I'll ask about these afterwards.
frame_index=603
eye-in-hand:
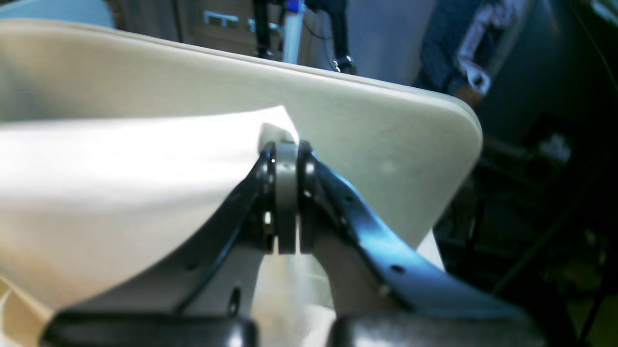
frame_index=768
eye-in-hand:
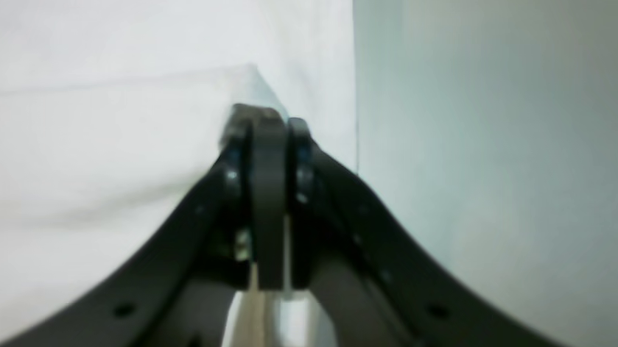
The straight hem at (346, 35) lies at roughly 18 cm from the camera.
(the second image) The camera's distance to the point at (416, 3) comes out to 19 cm.
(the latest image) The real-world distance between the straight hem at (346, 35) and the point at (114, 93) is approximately 11 cm.
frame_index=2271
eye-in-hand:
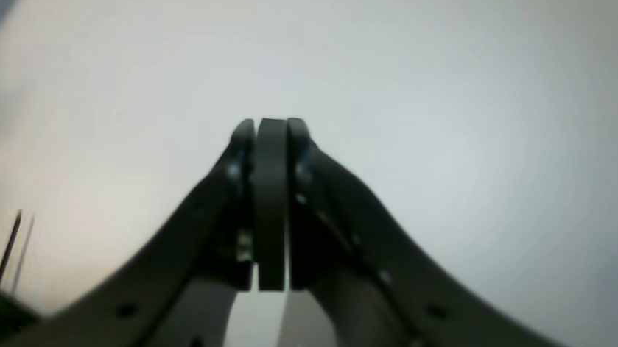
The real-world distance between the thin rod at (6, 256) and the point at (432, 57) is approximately 28 cm.
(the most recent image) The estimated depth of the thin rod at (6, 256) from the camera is 25 cm.
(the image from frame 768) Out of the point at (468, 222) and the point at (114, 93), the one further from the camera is the point at (114, 93).
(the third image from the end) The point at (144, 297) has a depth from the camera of 5 cm.
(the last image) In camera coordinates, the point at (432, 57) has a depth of 23 cm.
